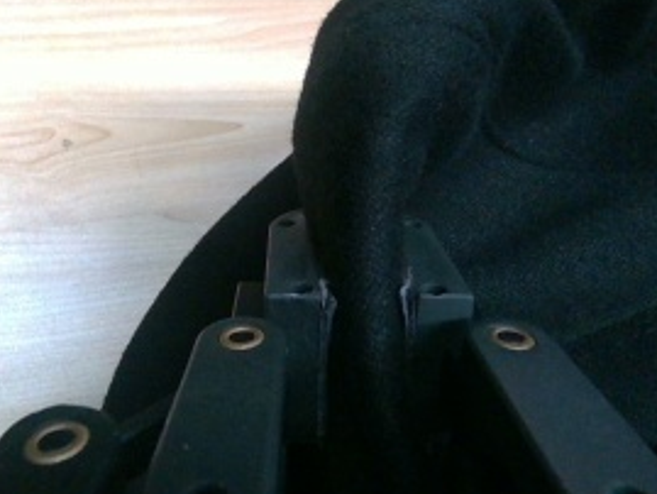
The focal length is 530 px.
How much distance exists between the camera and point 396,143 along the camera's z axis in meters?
0.091

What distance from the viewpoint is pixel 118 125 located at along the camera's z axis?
0.853ft

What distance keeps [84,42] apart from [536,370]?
28.7cm

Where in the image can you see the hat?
(631, 165)

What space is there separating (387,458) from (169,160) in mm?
219

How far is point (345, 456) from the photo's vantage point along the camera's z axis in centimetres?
8.3

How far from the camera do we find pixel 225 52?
12.34 inches

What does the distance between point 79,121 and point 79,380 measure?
5.01 inches

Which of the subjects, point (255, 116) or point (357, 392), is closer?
point (357, 392)

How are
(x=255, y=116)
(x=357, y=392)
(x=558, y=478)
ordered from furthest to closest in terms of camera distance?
1. (x=255, y=116)
2. (x=357, y=392)
3. (x=558, y=478)

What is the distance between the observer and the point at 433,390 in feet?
0.276

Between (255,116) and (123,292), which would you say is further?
(255,116)

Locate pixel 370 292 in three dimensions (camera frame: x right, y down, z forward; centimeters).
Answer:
(0.6, 0.7, 8.3)

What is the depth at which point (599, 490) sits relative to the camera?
0.052m

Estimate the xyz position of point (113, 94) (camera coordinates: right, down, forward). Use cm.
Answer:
(-11.2, -8.0, 26.7)

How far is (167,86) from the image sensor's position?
0.284 meters

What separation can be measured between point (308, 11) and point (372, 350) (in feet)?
1.104

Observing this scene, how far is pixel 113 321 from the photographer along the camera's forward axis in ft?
0.713
